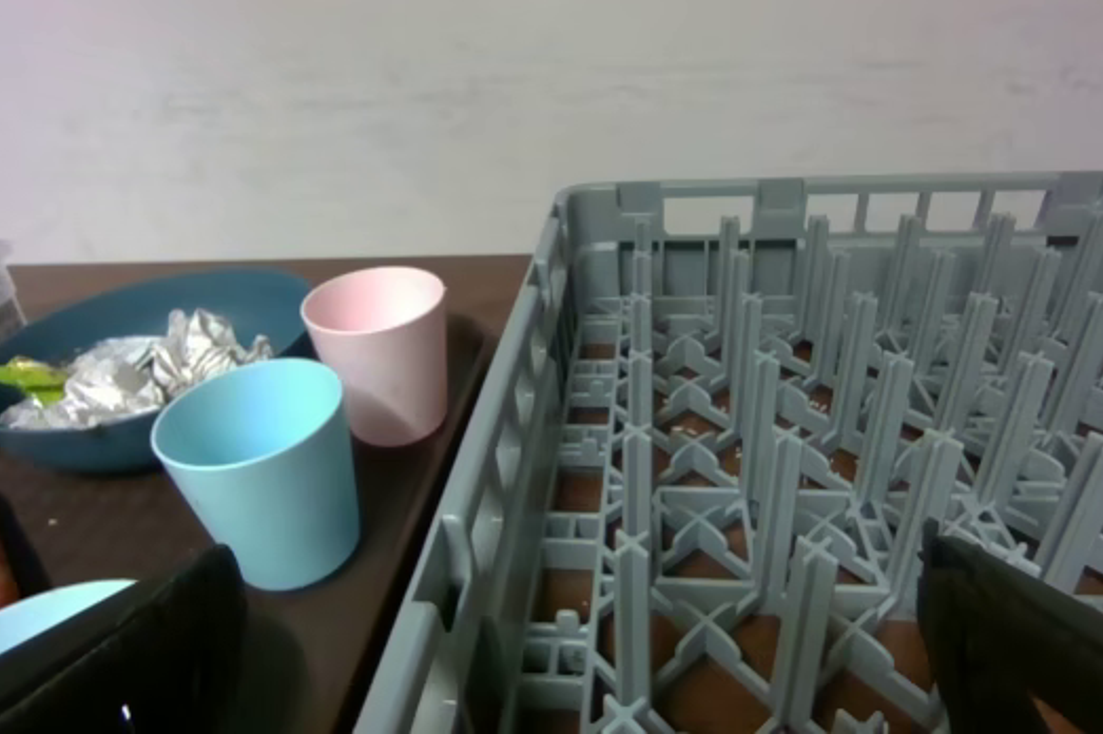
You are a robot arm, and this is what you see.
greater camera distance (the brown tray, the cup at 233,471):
The brown tray
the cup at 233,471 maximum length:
9.9 cm
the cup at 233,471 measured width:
6.7 cm
